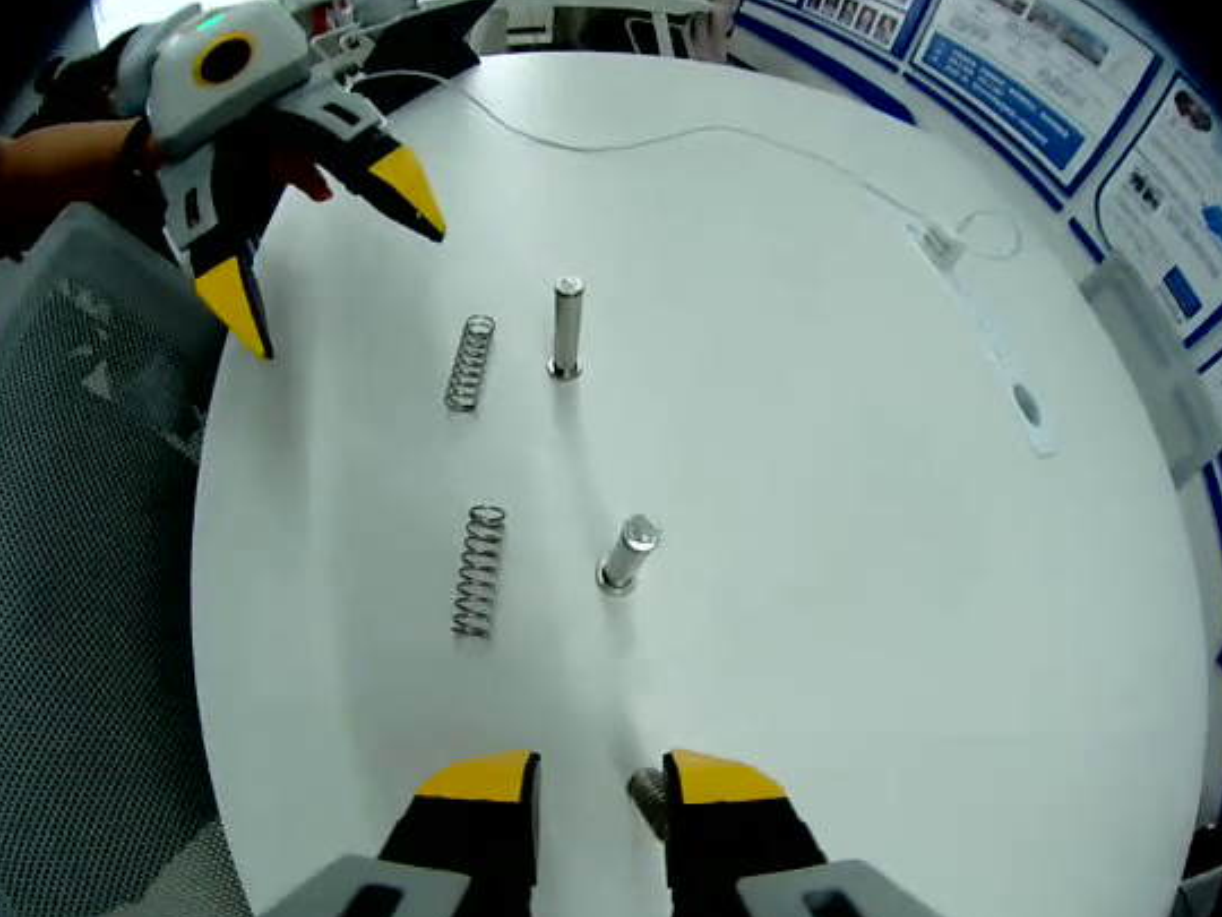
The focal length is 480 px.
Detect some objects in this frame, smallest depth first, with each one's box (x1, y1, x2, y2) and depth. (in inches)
- silver metal pin: [597, 514, 661, 595]; 5.6 in
- metal spring: [453, 505, 507, 639]; 7.5 in
- metal spring: [444, 315, 496, 412]; 8.4 in
- silver metal pin: [548, 276, 584, 380]; 8.6 in

